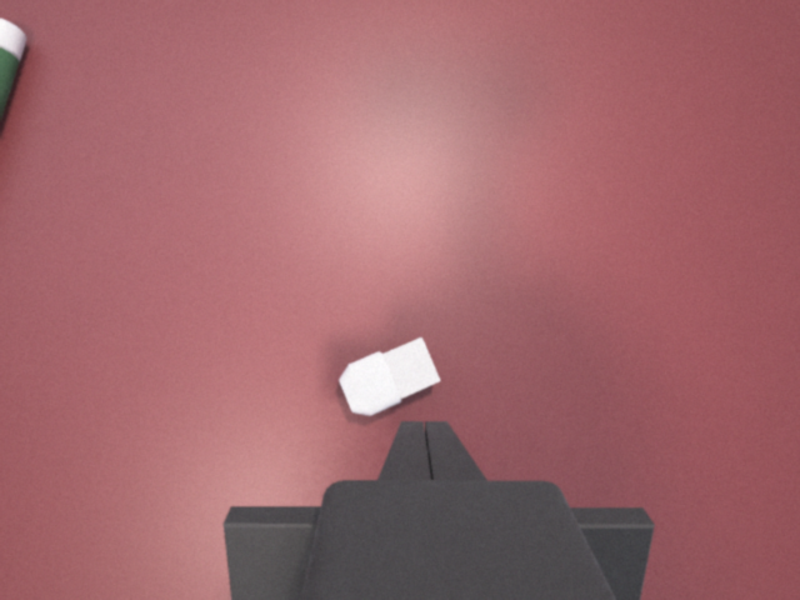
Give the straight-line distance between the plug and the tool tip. 49 millimeters away.
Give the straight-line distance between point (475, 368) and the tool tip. 71 millimeters away.
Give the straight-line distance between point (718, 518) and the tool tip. 166 millimeters away.
